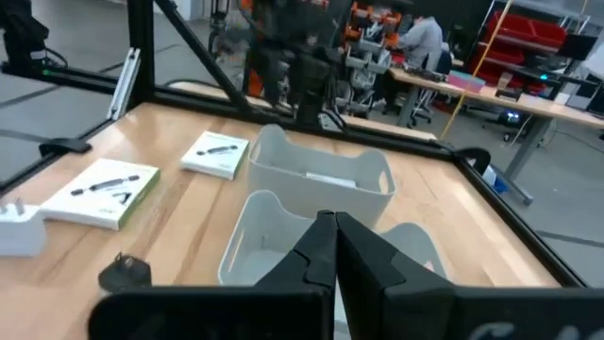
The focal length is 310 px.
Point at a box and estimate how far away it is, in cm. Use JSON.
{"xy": [212, 157], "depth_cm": 48.6}
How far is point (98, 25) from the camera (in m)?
3.65
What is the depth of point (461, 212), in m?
0.53
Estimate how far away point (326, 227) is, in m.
0.09
